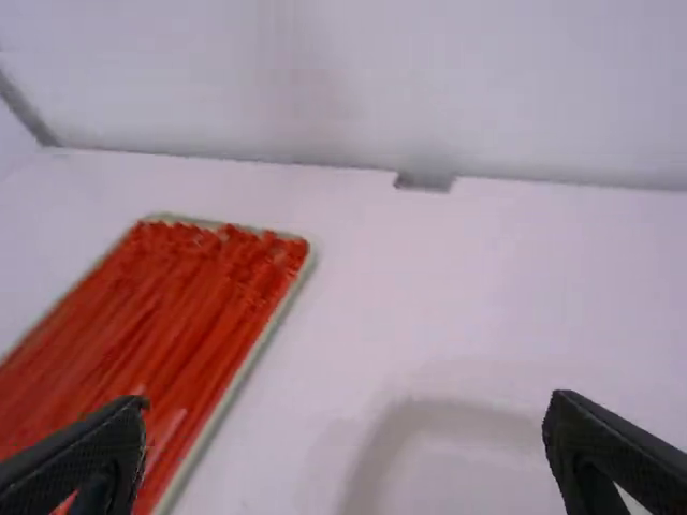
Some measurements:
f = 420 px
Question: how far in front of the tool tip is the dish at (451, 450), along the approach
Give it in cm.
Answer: 12.7 cm.

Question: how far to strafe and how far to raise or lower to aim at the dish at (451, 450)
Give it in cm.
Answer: Right 7.0 cm, down 16.2 cm.

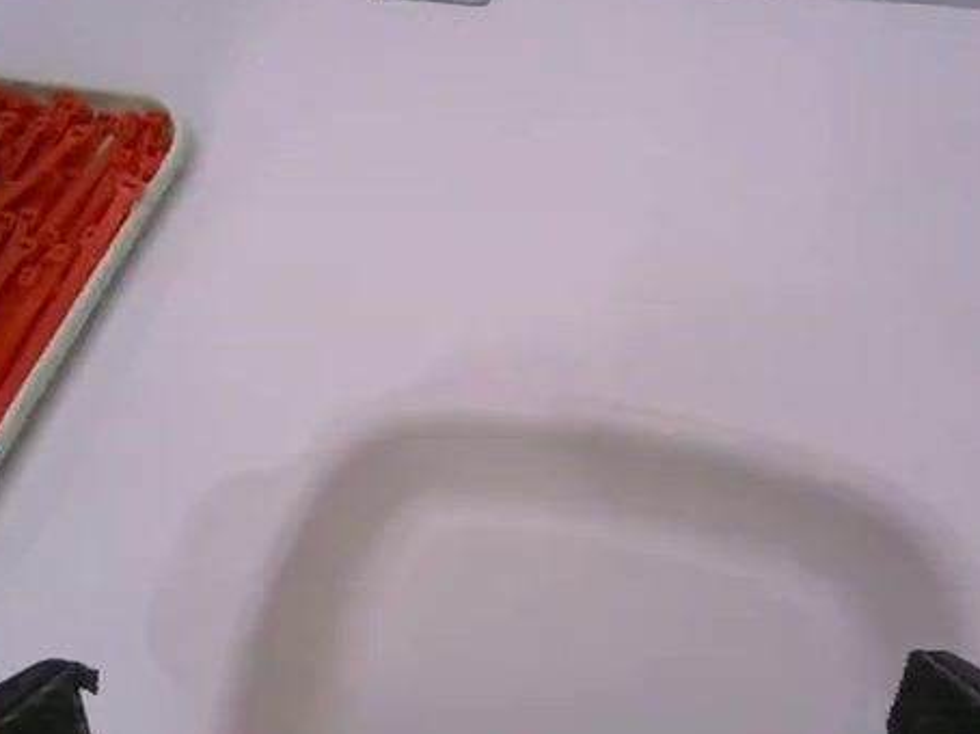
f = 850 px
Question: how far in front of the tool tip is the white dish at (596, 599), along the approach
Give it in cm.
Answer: 13.5 cm.

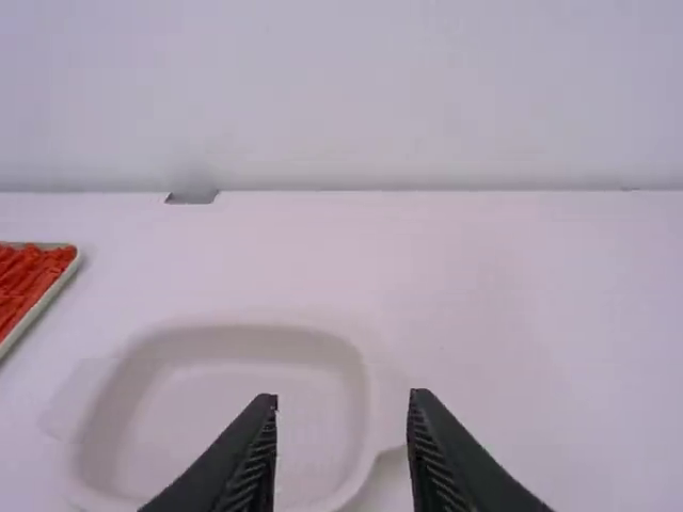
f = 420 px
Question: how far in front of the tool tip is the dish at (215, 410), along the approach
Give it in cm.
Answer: 15.7 cm.

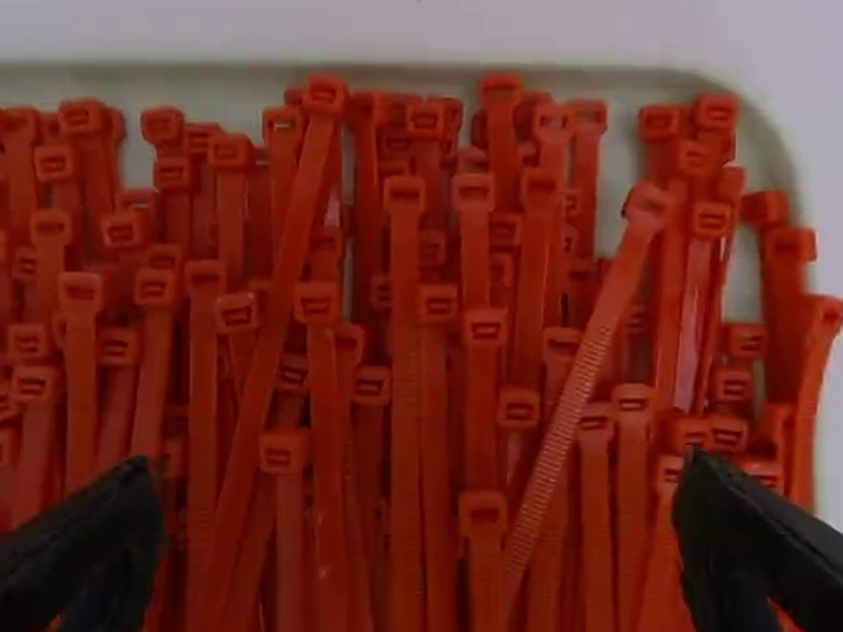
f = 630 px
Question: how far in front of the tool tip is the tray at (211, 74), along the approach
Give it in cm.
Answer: 8.5 cm.

